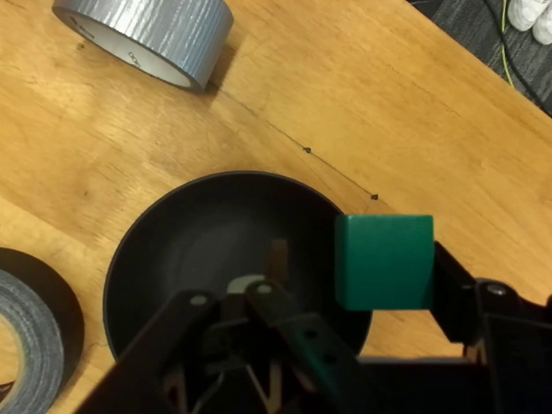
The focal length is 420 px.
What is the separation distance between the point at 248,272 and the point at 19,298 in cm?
15.3

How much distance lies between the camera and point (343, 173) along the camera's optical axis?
34.0cm

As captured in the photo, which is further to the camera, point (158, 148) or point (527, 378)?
point (158, 148)

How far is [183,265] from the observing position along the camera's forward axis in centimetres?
31.6

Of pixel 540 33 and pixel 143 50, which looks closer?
pixel 143 50

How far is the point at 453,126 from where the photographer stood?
0.35 m

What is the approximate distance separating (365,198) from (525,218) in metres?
0.15

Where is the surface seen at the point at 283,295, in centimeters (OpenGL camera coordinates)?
(0.2, -2.5, -12.1)

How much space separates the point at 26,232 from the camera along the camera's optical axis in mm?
307

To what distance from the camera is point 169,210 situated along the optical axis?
0.27 metres

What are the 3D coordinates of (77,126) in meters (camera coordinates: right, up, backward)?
(-0.143, 0.059, -0.307)

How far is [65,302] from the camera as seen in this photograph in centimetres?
29.5

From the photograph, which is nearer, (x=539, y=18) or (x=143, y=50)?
(x=143, y=50)

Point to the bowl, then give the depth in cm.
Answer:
(179, 230), 29.9 cm

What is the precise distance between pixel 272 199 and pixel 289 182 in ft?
0.12

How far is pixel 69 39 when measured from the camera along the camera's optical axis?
30.2cm

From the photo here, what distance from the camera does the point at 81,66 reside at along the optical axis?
305 millimetres

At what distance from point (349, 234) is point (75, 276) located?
24.0cm
